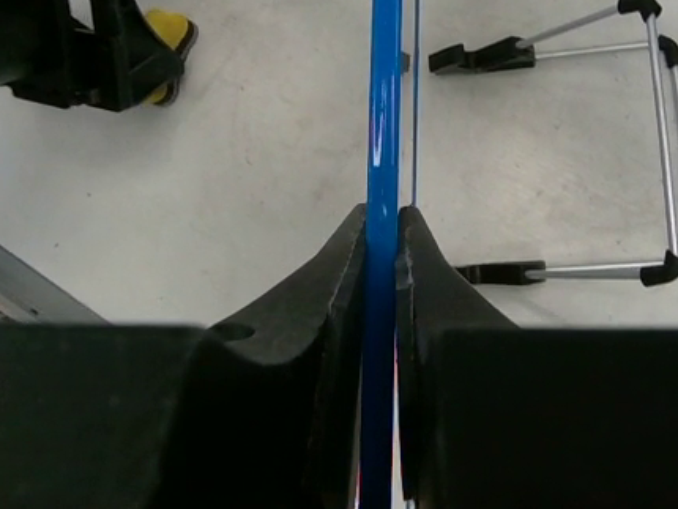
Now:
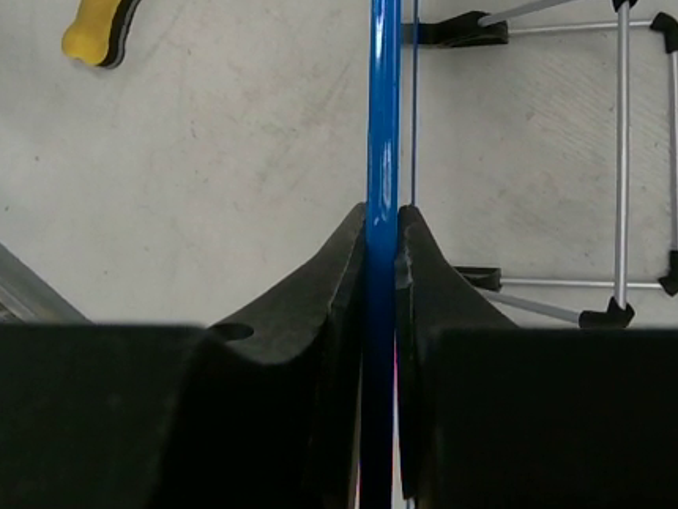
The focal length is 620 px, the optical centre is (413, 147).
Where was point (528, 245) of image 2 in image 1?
[567, 237]
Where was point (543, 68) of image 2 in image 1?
[566, 86]
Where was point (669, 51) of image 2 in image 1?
[670, 66]
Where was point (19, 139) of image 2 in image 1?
[70, 178]
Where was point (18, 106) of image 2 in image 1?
[69, 147]
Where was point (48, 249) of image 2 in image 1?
[100, 281]
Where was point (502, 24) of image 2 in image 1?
[531, 48]
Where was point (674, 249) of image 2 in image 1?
out of view
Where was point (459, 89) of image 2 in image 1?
[495, 107]
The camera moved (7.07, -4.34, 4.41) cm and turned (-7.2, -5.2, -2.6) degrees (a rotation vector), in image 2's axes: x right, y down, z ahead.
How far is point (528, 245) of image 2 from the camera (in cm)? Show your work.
Same point in image 1: (567, 237)
Lens distortion: small
With the camera's turn undone = (567, 237) rotated by (7.2, 5.2, 2.6) degrees = (624, 168)
Disparity in x = 624 − 528 = 96 px
Pixels from centre = 624 − 413 = 211 px
Depth = (focal length × move right − pixels from centre × move ahead) / disparity = (620 × 7.07 − 211 × 4.41) / 96 = (4383.4 − 930.51) / 96 = 3452.89 / 96 = 36.0 cm
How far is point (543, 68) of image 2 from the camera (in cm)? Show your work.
Same point in image 1: (566, 86)
Lens distortion: small
With the camera's turn undone = (566, 86) rotated by (7.2, 5.2, 2.6) degrees = (636, 12)
Disparity in x = 636 − 543 = 93 px
Pixels from centre = 636 − 413 = 223 px
Depth = (focal length × move right − pixels from centre × move ahead) / disparity = (620 × 7.07 − 223 × 4.41) / 93 = (4383.4 − 983.43) / 93 = 3399.97 / 93 = 36.6 cm
